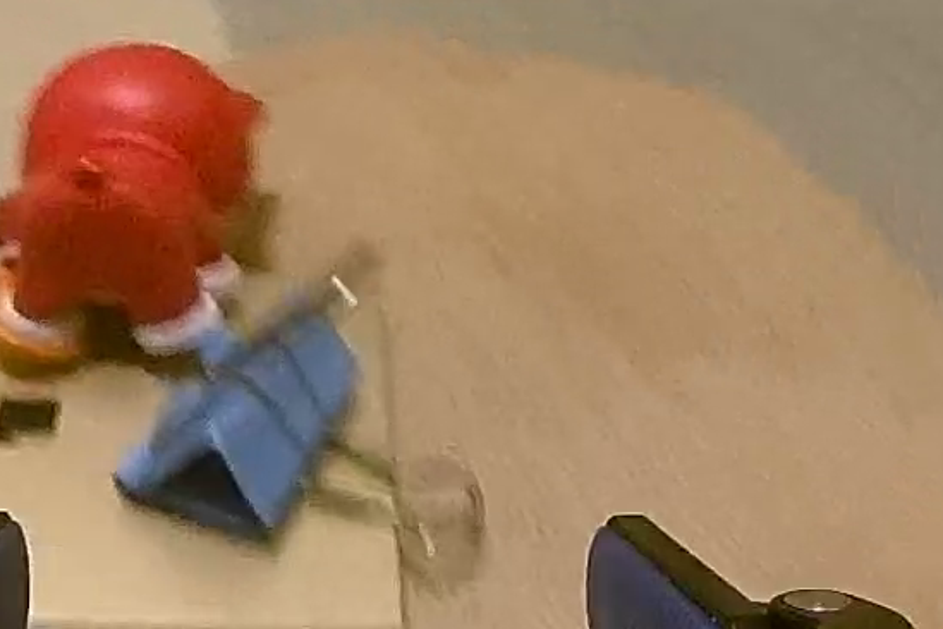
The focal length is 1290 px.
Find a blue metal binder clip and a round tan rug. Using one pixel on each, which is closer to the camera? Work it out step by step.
Blue metal binder clip: at (251, 433), depth ≈ 19.4 cm
Round tan rug: at (737, 279), depth ≈ 26.1 cm
Depths: 19.4 < 26.1
Closer: blue metal binder clip
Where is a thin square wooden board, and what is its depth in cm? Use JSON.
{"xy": [138, 535], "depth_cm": 19.3}
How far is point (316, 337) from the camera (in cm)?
21.2
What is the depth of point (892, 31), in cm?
36.3
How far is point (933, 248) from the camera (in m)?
0.272
